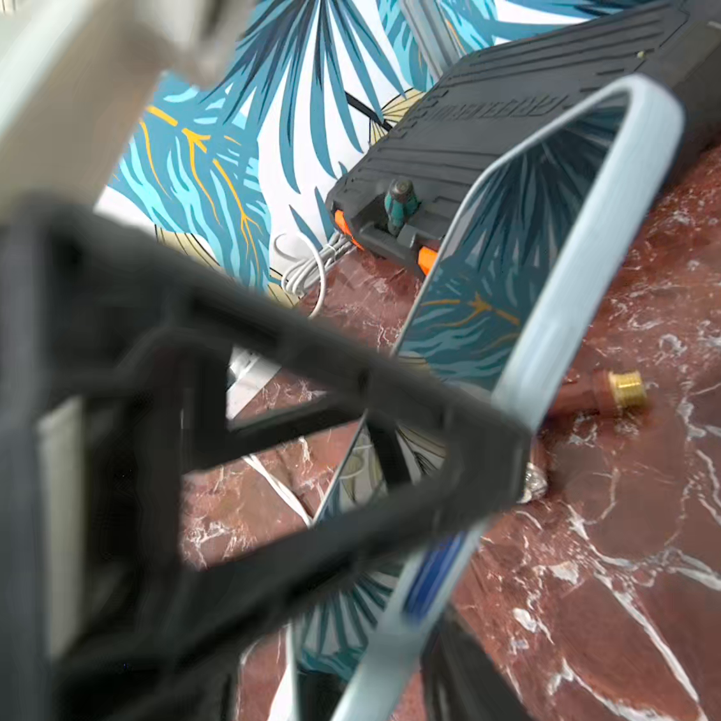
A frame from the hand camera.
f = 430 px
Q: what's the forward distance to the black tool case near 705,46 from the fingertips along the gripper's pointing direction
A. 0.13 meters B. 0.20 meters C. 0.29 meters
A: C
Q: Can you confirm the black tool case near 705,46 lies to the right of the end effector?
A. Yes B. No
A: A
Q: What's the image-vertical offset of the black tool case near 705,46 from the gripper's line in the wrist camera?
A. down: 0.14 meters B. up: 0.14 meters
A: B
